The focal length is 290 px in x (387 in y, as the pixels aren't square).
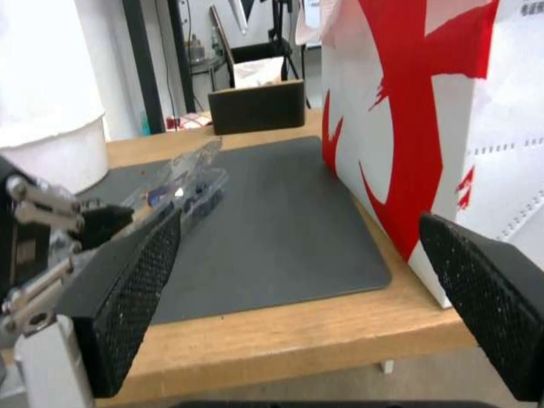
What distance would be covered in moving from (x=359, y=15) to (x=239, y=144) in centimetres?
41.2

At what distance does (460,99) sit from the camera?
0.160 m

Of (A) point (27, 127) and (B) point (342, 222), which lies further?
(A) point (27, 127)

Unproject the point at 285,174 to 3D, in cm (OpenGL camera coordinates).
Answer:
(2.2, 3.5, -45.9)

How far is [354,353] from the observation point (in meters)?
0.198

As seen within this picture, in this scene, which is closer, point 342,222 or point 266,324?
point 266,324

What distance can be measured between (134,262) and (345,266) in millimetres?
207

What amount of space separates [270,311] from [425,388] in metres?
1.075

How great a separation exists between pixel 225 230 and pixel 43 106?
695 mm

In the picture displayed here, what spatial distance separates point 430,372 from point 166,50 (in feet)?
4.658

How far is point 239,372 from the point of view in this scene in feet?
0.659

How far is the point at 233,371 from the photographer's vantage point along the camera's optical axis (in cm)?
20.1

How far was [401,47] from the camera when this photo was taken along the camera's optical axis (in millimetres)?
199

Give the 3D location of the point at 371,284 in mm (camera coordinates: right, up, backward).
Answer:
(82, -50, -235)

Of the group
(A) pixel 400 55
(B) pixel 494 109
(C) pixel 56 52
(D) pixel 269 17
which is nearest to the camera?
(B) pixel 494 109

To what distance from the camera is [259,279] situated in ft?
0.871

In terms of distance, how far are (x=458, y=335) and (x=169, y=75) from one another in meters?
1.253

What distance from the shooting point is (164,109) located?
1.114 m

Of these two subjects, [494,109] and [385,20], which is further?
[385,20]

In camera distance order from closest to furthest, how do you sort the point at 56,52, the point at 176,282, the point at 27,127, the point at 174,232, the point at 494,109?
1. the point at 174,232
2. the point at 494,109
3. the point at 176,282
4. the point at 27,127
5. the point at 56,52

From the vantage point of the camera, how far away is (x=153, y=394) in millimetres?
204

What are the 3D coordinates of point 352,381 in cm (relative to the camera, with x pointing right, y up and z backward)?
(30.5, -50.7, -107.1)

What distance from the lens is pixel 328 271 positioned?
0.258 metres
